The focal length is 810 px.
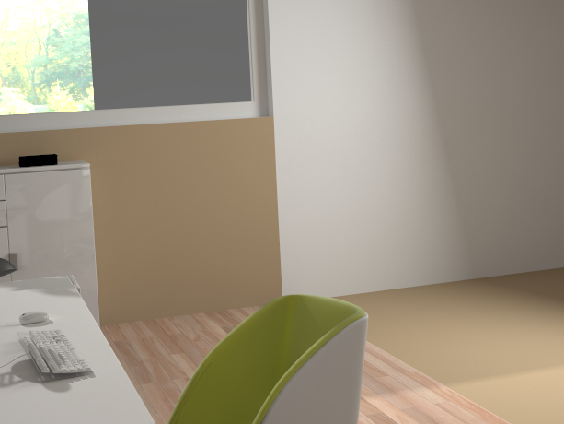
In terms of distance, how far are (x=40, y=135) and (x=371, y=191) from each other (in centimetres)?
238

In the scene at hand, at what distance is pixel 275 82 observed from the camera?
5.56 m

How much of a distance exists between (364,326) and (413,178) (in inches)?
150

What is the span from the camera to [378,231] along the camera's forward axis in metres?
5.98

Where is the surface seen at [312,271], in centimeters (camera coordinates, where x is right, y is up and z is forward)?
(21, -42, 582)

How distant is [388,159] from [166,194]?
1.66 meters

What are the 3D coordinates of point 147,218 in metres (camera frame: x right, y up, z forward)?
(-0.89, -0.05, 5.35)

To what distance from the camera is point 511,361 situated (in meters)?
4.40

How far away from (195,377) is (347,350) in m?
0.44

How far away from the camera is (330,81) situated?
18.7ft

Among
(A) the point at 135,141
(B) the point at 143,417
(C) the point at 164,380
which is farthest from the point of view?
(A) the point at 135,141

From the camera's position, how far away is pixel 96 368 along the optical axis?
2.27 meters

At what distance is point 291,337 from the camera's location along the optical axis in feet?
8.41

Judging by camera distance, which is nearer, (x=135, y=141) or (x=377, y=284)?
(x=135, y=141)

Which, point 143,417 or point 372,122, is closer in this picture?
point 143,417

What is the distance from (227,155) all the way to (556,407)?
264cm

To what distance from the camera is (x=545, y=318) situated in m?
5.19

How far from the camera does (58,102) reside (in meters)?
5.15

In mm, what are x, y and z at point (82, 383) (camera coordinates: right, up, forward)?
(-529, -454, 2150)

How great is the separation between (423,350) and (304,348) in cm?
225

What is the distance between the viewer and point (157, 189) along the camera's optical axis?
535cm

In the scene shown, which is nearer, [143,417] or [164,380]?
[143,417]

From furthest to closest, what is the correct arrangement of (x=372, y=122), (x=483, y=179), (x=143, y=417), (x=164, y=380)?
(x=483, y=179)
(x=372, y=122)
(x=164, y=380)
(x=143, y=417)
